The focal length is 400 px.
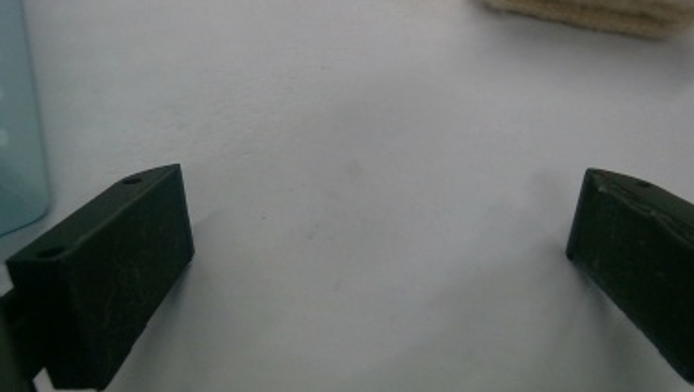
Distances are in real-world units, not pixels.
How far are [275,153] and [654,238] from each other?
88mm

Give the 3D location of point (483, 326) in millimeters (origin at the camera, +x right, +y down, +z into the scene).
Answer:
(31, 30, 91)

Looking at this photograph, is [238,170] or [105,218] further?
[238,170]

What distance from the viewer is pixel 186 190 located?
0.354ft

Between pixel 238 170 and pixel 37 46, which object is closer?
pixel 238 170

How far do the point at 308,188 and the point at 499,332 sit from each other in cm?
5.9

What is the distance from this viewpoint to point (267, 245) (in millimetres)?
100

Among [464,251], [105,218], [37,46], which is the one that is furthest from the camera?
[37,46]

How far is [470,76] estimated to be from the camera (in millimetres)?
128

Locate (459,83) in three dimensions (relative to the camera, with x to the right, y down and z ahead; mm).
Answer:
(36, -36, 126)

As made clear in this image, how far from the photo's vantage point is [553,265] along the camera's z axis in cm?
9.8

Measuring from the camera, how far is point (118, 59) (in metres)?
0.131

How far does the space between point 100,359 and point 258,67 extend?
0.095m

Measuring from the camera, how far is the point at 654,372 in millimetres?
86

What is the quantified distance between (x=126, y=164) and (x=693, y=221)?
128 mm

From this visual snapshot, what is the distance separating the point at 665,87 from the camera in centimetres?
12.7

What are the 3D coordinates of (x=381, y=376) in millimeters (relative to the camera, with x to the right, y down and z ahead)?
(8, 39, 86)

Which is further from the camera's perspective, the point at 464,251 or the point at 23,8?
the point at 23,8

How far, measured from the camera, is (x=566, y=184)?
10.9cm

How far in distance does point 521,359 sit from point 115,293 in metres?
0.082

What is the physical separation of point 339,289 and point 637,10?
134 millimetres

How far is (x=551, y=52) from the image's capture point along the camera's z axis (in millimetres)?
134

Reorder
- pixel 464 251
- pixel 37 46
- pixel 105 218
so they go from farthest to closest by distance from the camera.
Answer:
pixel 37 46
pixel 464 251
pixel 105 218
